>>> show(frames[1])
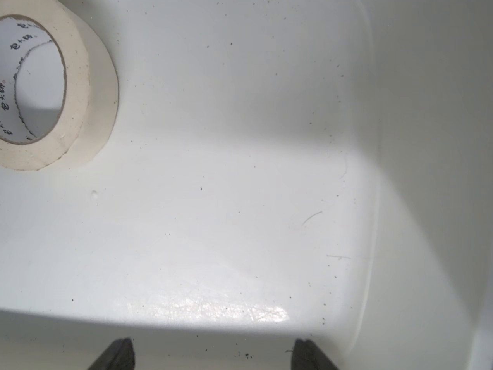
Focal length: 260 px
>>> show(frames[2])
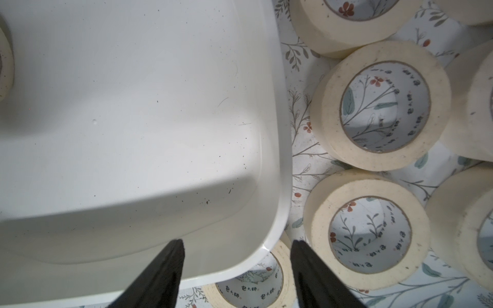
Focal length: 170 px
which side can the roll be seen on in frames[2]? right
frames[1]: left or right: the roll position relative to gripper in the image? left
